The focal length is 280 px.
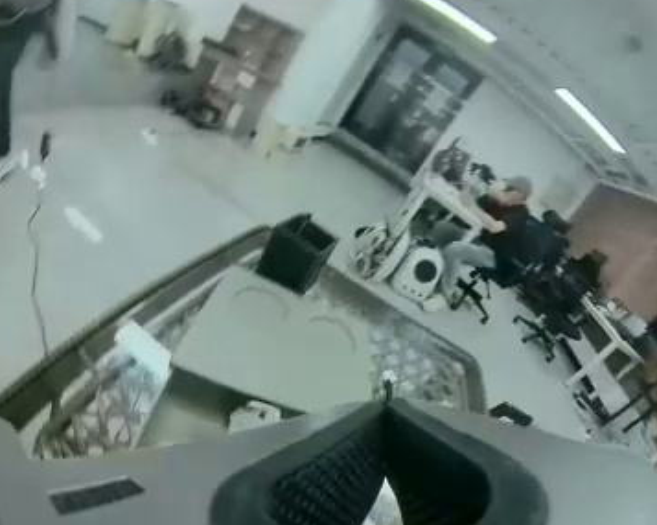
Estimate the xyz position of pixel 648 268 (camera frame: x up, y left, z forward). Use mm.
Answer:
(-69, -3967, 2064)

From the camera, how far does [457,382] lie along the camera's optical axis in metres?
0.566

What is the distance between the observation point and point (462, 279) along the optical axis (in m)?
2.522

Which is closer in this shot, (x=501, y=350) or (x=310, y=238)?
(x=310, y=238)

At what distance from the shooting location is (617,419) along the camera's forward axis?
5.261 ft

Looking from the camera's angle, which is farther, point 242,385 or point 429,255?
point 429,255

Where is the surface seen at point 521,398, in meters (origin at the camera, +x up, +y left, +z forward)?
(-1.088, -1.456, 1.684)

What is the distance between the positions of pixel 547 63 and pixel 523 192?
2.530m

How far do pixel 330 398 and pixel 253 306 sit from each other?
0.166 metres

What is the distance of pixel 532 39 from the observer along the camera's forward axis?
7.409ft

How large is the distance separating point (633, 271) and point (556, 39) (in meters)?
3.132

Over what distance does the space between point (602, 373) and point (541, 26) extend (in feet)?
13.492

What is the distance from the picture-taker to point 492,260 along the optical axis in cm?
203.0

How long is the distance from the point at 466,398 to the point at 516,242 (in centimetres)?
188.8

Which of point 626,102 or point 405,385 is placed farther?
point 626,102

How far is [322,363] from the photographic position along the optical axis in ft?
1.248

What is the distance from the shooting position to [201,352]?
314mm

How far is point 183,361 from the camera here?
295mm

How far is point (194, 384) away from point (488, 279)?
2476 mm

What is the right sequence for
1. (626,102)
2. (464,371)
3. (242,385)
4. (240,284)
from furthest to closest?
1. (626,102)
2. (464,371)
3. (240,284)
4. (242,385)

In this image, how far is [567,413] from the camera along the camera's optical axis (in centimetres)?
172.8

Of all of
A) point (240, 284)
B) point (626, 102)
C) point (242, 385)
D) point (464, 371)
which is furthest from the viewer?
point (626, 102)

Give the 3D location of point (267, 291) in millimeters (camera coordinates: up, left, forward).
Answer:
(-45, 94, 434)
